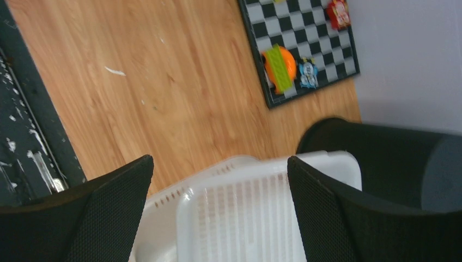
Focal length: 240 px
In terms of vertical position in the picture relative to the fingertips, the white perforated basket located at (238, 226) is further down.
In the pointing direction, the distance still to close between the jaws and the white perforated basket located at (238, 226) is 44 mm.
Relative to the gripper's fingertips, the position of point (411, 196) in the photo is lower.
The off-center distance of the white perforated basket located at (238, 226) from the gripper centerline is 21 mm right.
